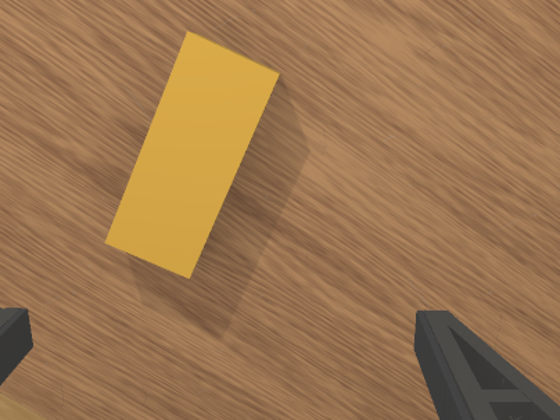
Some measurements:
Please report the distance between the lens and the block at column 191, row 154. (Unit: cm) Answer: Approx. 32.0 cm
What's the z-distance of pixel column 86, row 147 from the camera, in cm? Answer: Approx. 34.9 cm
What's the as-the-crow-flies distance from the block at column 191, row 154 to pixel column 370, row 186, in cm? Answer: Approx. 10.9 cm
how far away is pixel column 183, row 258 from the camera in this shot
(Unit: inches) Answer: Approx. 13.2 in
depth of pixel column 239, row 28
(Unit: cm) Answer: Approx. 32.9 cm
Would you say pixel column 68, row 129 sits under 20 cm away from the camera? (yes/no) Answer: No
